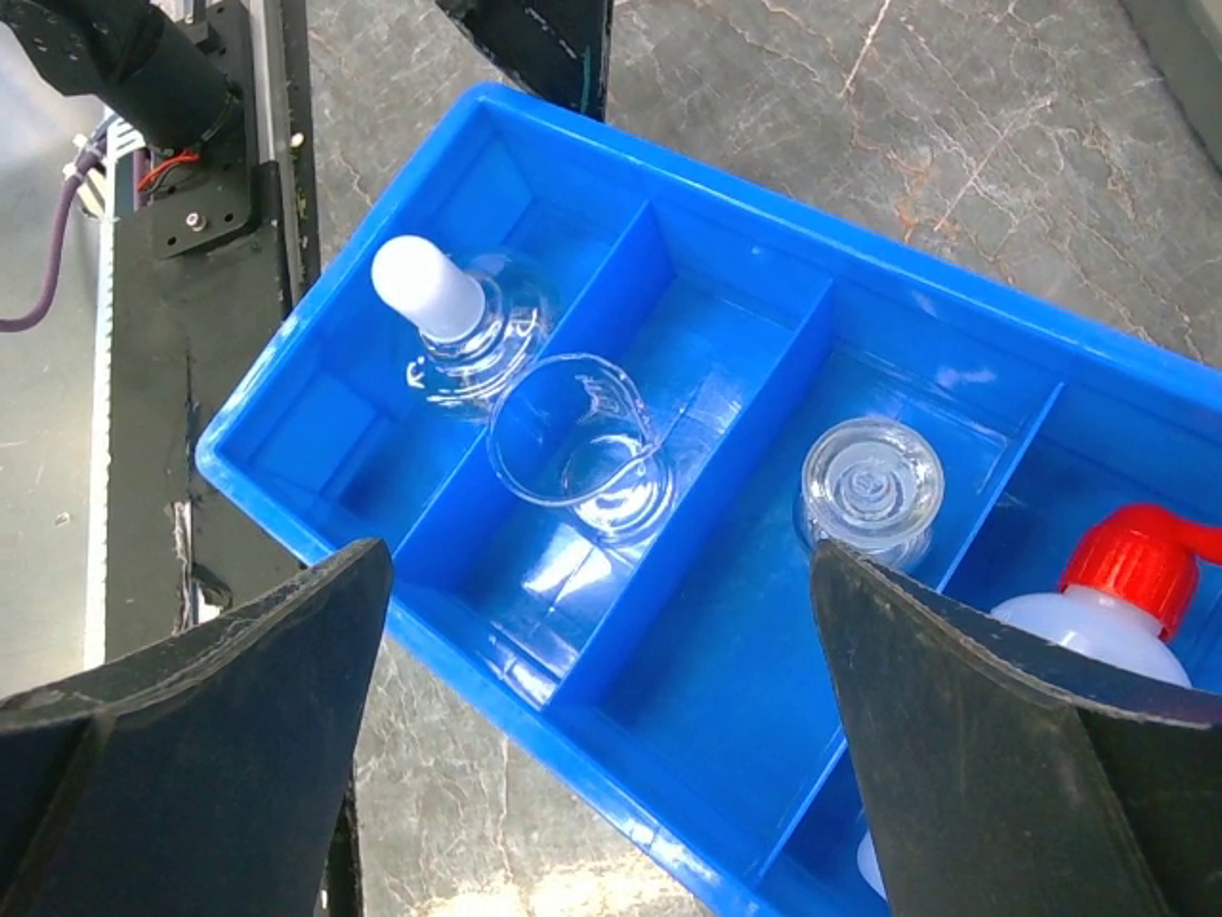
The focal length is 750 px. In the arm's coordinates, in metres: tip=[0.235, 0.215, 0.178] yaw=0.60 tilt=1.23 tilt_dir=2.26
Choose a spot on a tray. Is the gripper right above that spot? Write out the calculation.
Tray: pixel (764, 631)
Where the gripper would land: (698, 650)
Offset right in the picture ≈ 0.027 m
Offset up in the picture ≈ 0.006 m
Picture right, in the arm's axes = (cos(yaw), sin(yaw)) = (cos(0.60), sin(0.60)) = (0.825, 0.565)
Picture up, in the arm's axes = (-sin(yaw), cos(yaw)) = (-0.565, 0.825)
Move = offset right × picture right + offset up × picture up = 0.027 × (0.825, 0.565) + 0.006 × (-0.565, 0.825) = (0.019, 0.020) m
Target = tip + move = (0.235, 0.215) + (0.019, 0.020) = (0.254, 0.235) m
Length of the move = √(0.019² + 0.020²) = 0.028 m
Lined up (within 0.02 m)? 0.028 ≥ 0.02, so no
